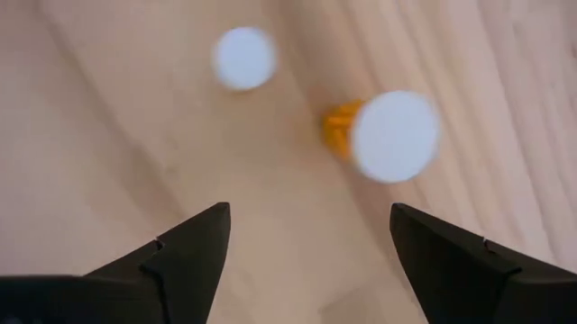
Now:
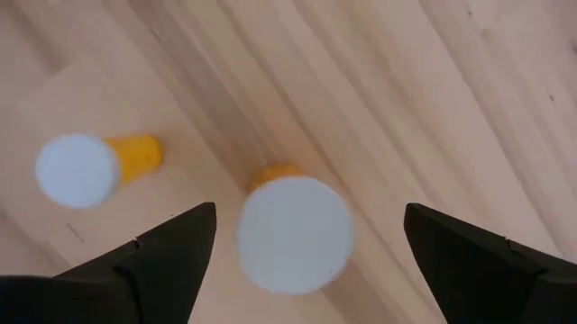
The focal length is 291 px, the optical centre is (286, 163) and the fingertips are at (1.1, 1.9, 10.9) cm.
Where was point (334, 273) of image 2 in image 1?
[418, 168]
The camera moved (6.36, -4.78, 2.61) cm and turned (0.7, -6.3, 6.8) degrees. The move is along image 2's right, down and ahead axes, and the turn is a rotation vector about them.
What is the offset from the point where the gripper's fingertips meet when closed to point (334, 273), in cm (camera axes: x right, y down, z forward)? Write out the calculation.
Match in image 1: (418, 168)
Lens distortion: small
With the camera's turn undone = (418, 168) rotated by (-0.7, 6.3, -6.8) degrees = (459, 153)
Disparity in x = 459 - 334 = 125 px
Pixels from centre = 459 - 286 = 173 px
Depth = (focal length · move right - pixels from centre · move ahead) / disparity = (291 · 6.36 - 173 · 2.61) / 125 = (1850.76 - 451.53) / 125 = 1399.23 / 125 = 11.2 cm
Right of the camera = (x - centre x) · depth / focal length = (334 - 286) · 11.2 / 291 = 1.8 cm
Down from the camera = (y - centre y) · depth / focal length = (273 - 163) · 11.2 / 291 = 4.2 cm
From the fingertips = (right, down, depth) - fingertips = (1.8, 4.2, 11.2) - (1.1, 1.9, 10.9) = (0.7, 2.3, 0.3) cm
Would the fingertips close on that exact spot? no
